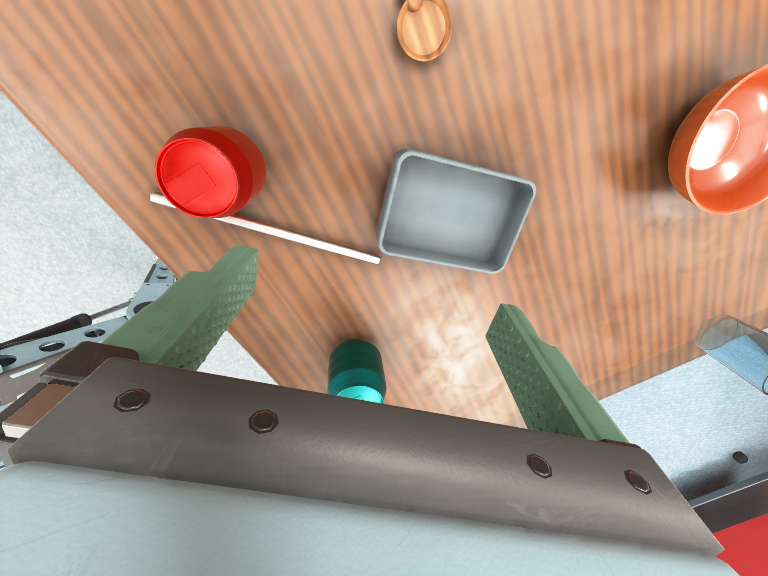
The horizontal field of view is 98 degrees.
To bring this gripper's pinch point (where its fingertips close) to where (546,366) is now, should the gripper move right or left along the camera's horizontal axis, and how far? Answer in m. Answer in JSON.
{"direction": "right", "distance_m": 0.059}

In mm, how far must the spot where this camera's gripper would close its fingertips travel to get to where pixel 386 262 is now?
144

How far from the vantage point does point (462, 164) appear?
0.776 ft

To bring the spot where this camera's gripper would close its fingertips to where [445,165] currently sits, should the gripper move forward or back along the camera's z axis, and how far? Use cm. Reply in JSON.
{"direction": "forward", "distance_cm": 10.6}

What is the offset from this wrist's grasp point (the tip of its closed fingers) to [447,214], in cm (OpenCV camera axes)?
(5.5, -6.5, 12.5)

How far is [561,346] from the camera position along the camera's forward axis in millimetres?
364

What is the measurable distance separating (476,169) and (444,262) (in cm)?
7.4

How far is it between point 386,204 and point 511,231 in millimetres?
107

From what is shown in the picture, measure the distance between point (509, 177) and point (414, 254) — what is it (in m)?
0.090

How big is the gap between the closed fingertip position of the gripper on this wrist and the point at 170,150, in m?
0.141

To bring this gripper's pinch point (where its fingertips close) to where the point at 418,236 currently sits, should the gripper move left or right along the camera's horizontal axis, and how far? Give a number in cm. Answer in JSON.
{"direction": "right", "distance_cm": 3.1}

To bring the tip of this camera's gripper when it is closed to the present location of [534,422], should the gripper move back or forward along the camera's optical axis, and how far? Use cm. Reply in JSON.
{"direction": "back", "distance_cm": 4.0}

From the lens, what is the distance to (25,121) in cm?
94.1

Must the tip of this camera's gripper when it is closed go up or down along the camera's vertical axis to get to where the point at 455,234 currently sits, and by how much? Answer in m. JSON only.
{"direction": "up", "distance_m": 0.050}

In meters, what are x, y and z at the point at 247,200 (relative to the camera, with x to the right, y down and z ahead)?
(-0.085, -0.055, 0.207)

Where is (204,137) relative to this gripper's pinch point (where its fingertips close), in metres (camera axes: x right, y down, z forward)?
(-0.096, -0.086, 0.029)

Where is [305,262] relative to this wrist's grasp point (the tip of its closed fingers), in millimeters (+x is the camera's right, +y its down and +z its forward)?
(-66, -25, 133)

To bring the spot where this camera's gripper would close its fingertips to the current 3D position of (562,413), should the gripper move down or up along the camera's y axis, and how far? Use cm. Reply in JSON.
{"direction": "down", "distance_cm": 3.5}

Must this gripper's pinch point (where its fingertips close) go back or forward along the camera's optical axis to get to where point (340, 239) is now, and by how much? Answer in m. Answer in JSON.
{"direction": "forward", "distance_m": 0.128}

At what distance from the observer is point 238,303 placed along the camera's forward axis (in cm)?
12.8
